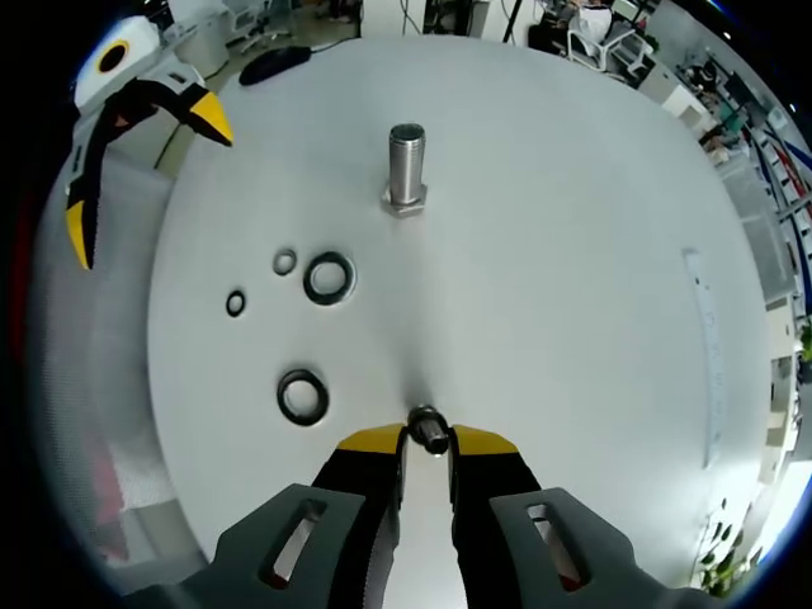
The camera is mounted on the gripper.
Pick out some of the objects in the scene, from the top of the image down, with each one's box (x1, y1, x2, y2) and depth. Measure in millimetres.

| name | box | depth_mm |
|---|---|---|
| large silver hex bolt | [382, 123, 428, 217] | 161 |
| black ring | [303, 251, 355, 306] | 167 |
| black ring | [277, 369, 329, 426] | 149 |

